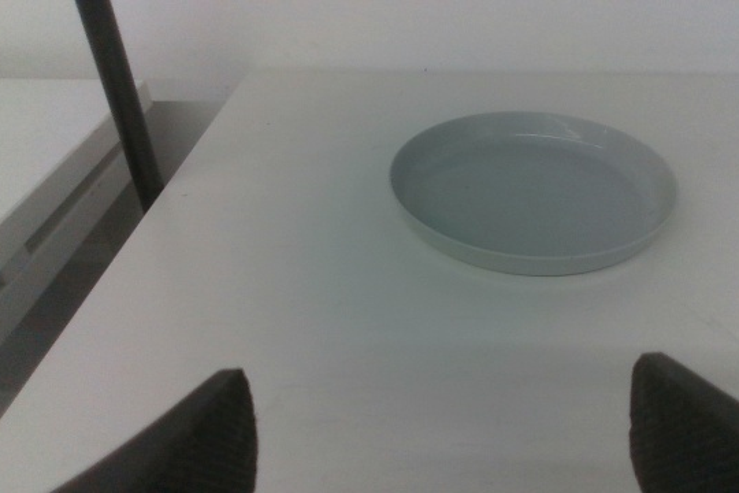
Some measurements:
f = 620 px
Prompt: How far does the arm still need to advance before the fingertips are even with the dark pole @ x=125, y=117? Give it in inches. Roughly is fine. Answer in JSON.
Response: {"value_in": 12}

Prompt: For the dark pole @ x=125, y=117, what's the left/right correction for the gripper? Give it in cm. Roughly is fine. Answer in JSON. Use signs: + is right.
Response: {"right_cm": -20}

